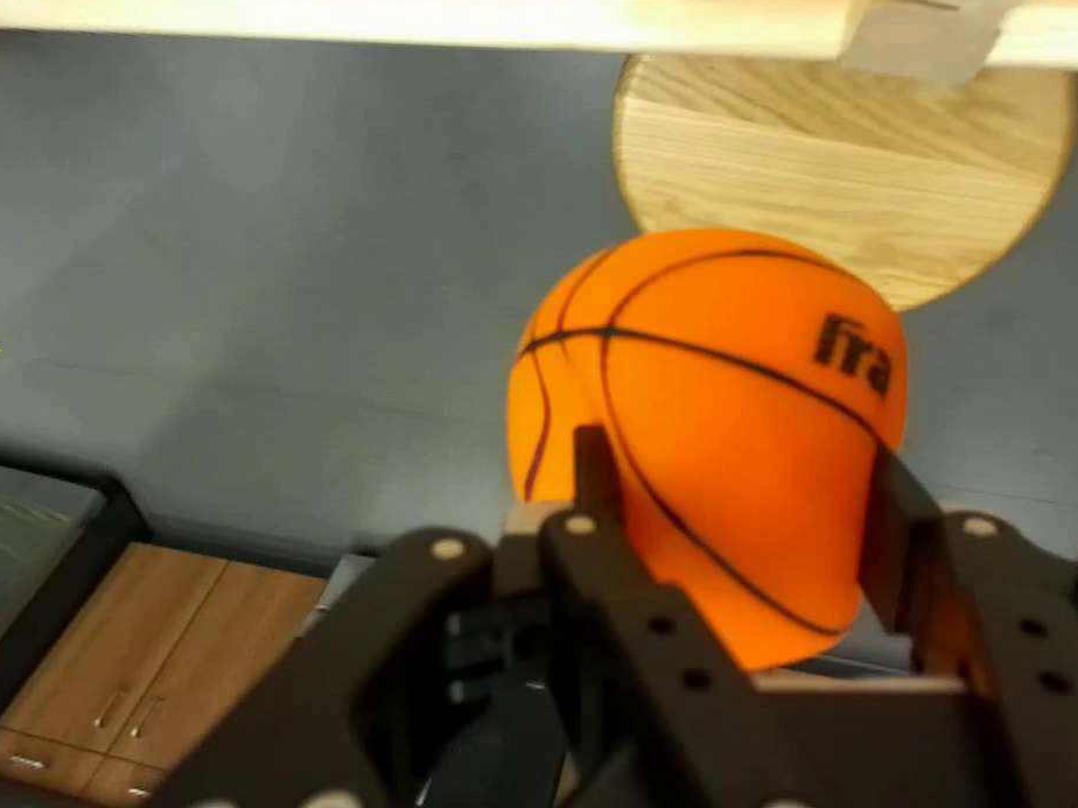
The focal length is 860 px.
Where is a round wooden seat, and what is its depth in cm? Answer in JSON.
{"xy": [819, 167], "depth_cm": 66.9}
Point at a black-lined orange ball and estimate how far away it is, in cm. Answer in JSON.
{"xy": [726, 435], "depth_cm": 15.0}
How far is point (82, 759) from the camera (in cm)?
224.3
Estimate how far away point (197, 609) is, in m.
2.48
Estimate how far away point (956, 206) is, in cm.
65.6
